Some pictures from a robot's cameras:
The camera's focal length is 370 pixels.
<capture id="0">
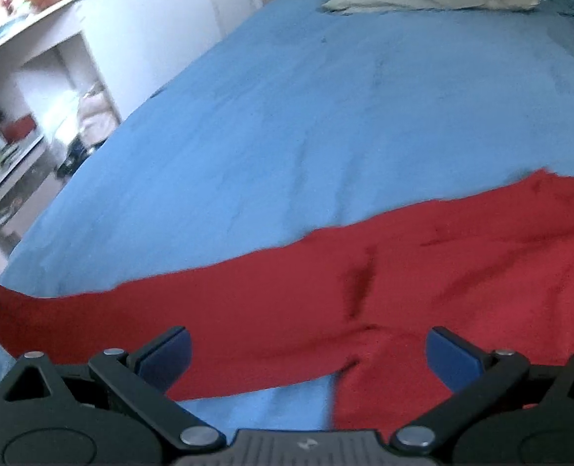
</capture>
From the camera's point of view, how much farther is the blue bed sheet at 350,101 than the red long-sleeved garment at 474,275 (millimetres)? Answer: 277 millimeters behind.
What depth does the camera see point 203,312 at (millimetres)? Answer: 303 millimeters, roughly.
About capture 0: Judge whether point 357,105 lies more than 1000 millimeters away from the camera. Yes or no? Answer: no
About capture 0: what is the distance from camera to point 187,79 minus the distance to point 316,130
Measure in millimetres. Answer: 267 millimeters behind.
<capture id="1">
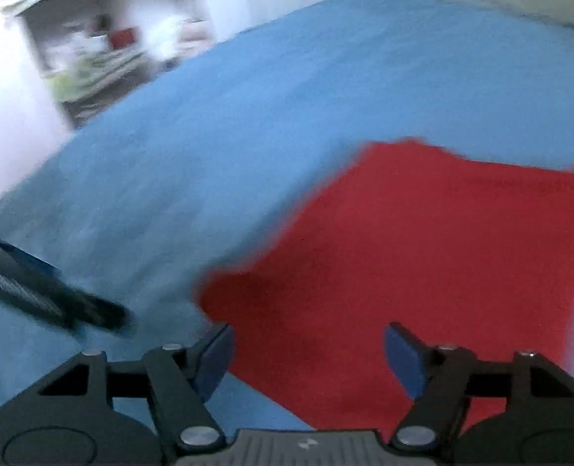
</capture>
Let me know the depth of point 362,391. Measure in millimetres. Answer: Depth: 173 millimeters.
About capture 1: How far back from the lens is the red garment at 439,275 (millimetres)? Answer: Roughly 214 millimeters from the viewpoint.
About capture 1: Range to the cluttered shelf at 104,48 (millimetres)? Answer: I'd say 978 millimeters.
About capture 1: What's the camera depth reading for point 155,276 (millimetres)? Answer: Roughly 257 millimeters from the viewpoint.
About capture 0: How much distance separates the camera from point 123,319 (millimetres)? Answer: Somewhere near 314 millimeters.
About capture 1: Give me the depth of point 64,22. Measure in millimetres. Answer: Roughly 877 millimeters from the viewpoint.
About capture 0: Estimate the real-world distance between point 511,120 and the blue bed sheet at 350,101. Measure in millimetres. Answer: Best guess: 249 millimeters.
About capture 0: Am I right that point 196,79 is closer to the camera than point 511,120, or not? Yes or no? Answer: no
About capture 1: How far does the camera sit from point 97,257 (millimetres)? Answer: Approximately 283 millimeters.
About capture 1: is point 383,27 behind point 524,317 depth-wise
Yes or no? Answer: yes
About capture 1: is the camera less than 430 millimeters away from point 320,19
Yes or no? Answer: no
